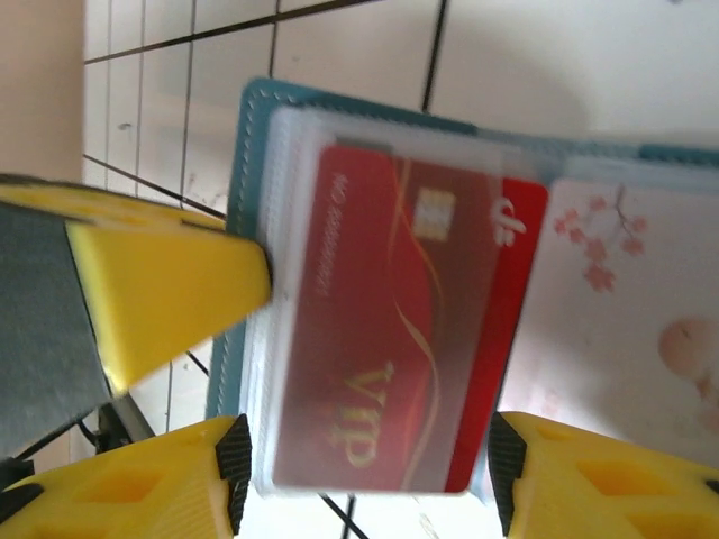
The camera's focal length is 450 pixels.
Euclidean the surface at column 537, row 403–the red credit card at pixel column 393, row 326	5 cm
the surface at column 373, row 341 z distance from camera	11 cm
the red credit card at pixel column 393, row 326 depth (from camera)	11 cm
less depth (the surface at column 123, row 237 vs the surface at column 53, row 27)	The surface at column 123, row 237
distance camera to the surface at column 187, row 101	28 cm
